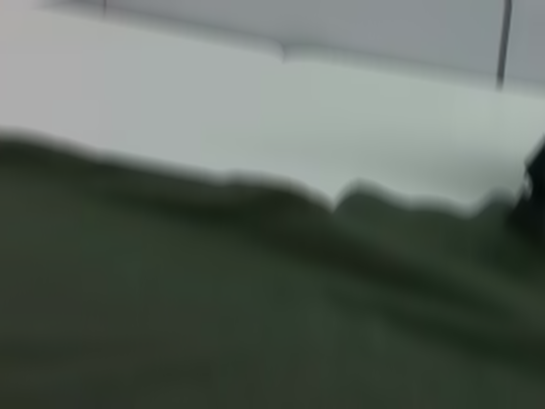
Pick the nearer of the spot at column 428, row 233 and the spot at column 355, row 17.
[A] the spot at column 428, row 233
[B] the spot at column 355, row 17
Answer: A
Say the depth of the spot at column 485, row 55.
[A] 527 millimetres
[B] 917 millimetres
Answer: B
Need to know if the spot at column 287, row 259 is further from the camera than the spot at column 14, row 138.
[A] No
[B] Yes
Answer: A
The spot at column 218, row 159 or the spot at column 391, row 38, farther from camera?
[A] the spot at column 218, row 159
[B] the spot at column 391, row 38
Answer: B
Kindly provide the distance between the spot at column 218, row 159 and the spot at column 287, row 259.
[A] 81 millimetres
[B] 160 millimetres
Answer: B
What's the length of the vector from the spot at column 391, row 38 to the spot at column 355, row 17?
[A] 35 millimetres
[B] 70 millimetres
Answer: A
